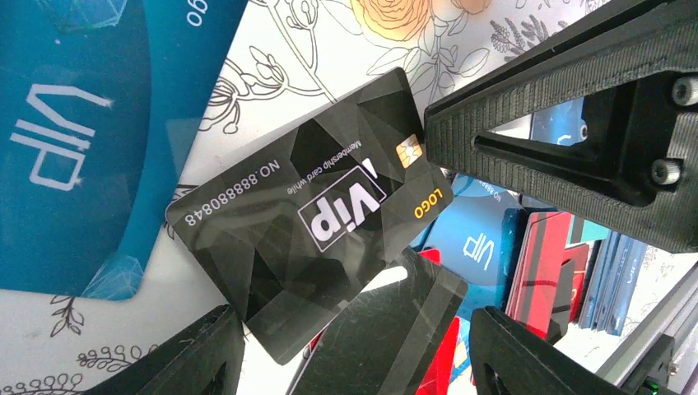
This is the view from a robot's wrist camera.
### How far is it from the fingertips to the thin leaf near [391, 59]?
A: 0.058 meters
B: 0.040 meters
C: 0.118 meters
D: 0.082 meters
D

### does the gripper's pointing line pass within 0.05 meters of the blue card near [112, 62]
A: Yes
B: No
B

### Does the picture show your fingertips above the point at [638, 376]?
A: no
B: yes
B

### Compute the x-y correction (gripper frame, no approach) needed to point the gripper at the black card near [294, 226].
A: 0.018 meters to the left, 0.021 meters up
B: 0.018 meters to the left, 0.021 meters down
A

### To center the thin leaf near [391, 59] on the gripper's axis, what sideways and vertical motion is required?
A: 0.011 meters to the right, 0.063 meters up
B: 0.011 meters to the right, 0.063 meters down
A

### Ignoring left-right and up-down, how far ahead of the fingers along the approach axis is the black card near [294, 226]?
0.016 meters

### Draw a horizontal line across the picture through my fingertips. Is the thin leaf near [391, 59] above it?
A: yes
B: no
A

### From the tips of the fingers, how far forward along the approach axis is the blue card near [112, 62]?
0.006 meters

